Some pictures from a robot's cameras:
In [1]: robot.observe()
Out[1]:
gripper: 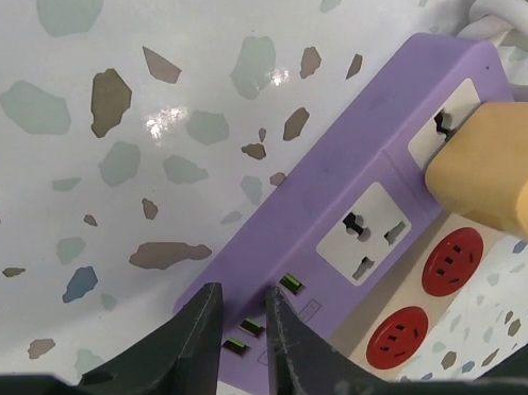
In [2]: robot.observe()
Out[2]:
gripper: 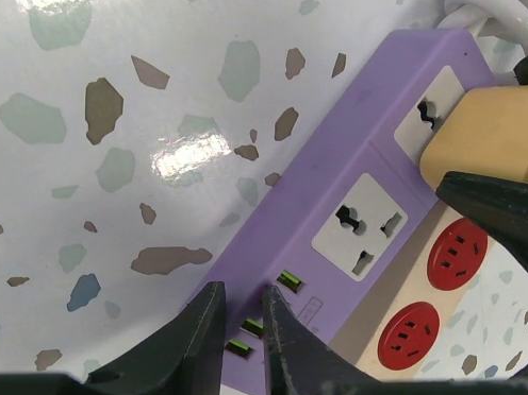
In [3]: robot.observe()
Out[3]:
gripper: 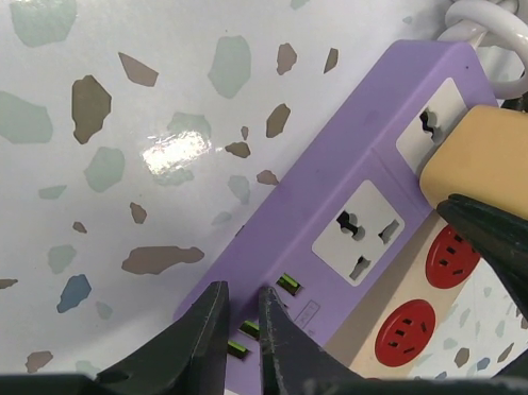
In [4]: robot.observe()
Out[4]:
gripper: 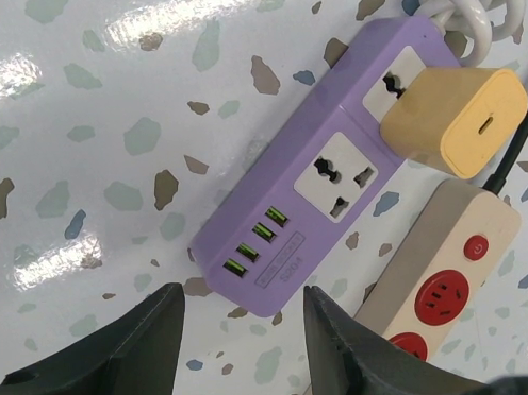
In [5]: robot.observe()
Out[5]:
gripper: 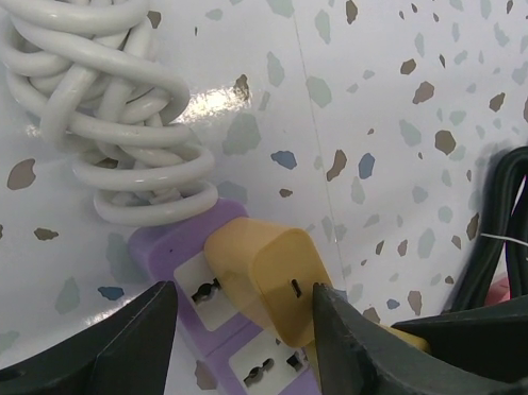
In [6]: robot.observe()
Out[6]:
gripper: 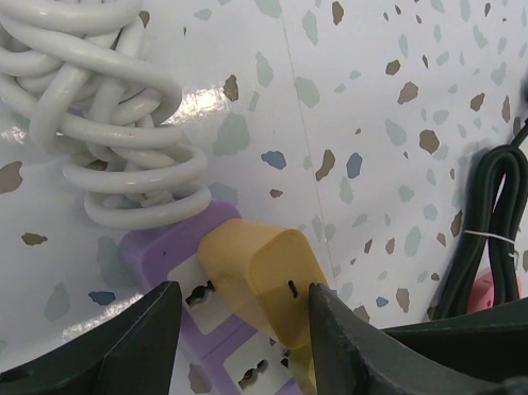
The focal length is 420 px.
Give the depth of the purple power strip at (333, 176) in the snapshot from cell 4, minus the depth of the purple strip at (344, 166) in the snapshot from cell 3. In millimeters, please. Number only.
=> 51
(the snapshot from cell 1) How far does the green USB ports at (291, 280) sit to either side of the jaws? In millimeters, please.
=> 17 to the right
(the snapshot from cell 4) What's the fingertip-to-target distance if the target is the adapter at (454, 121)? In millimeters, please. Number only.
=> 102
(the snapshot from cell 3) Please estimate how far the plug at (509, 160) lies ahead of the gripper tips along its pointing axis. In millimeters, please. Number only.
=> 25
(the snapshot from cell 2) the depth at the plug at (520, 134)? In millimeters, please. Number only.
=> 124
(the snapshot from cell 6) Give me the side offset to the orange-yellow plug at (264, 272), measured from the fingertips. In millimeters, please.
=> 8 to the right
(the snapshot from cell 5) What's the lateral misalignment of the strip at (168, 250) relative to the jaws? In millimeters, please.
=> 30 to the left
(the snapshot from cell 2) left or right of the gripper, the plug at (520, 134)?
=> right
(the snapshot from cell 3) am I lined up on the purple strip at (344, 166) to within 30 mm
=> Nope.
